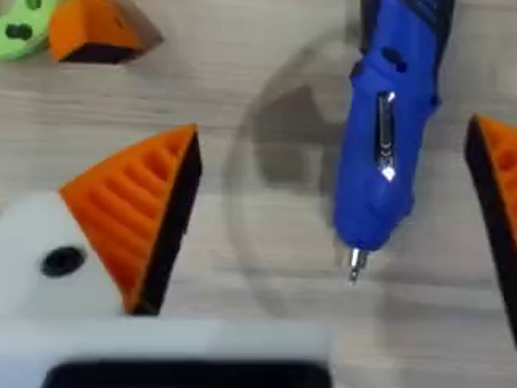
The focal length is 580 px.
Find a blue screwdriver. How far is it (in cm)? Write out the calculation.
Location: (396, 83)
Edges: (352, 88), (438, 101)
Apparent span = √((438 - 352)² + (101 - 88)²) = 87 px
Real span ≈ 5.3 cm
Distance = focal length × real span / apparent span = 580 × 5.3 / 87 = 35.3 cm
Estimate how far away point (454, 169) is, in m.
0.382
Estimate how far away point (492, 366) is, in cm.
39.0
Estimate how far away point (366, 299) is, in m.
0.388
